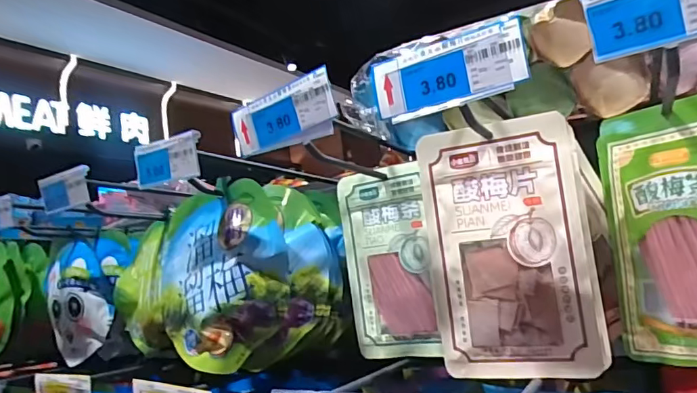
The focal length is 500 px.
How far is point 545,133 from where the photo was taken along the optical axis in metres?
0.374

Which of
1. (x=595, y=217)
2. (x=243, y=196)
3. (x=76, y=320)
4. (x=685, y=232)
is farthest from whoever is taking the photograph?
(x=76, y=320)

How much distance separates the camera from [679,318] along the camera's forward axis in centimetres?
36.0

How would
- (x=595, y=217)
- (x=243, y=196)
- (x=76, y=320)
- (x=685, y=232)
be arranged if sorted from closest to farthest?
(x=685, y=232), (x=595, y=217), (x=243, y=196), (x=76, y=320)

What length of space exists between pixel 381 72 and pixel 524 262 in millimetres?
173

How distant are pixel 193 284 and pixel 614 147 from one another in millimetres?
398

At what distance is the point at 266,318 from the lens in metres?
0.463

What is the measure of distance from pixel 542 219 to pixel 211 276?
30.0 cm

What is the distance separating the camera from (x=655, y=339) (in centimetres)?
37.9

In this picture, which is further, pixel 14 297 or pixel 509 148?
pixel 14 297

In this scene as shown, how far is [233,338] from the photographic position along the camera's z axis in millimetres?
477

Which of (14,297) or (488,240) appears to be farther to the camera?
(14,297)

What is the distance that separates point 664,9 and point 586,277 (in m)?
0.182

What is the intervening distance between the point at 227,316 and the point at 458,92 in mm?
298

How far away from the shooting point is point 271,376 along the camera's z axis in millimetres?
647

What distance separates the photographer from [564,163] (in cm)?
36.9

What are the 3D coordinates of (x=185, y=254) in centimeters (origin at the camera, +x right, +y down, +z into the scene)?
(-16.9, 6.0, 51.8)

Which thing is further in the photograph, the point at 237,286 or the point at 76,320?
the point at 76,320

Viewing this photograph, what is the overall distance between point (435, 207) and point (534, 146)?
0.089 meters

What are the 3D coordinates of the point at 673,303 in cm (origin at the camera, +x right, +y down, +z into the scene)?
(23.7, 7.8, 36.5)

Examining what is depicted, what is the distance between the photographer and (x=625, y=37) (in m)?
0.273

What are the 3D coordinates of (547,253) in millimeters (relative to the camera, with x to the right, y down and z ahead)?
(145, 41, 366)

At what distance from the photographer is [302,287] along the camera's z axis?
0.501 m
